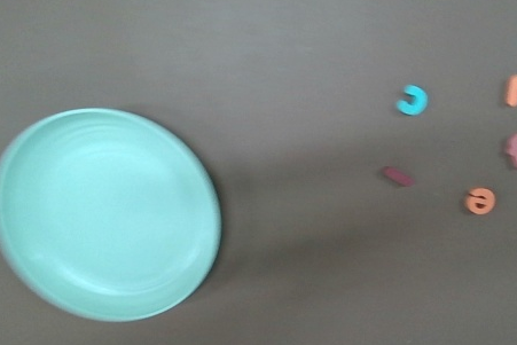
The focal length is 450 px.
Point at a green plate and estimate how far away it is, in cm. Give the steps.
Pixel: (104, 208)
Opposite edges: (105, 109), (105, 320)
Span in the image = 320 - 109 = 211 px
Actual span: about 19.7 cm
Distance from the camera = focal length * actual span / span in the image = 450 * 19.7 / 211 = 42.0 cm
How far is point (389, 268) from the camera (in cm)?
44.8
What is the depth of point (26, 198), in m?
0.400
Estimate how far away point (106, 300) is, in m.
0.431
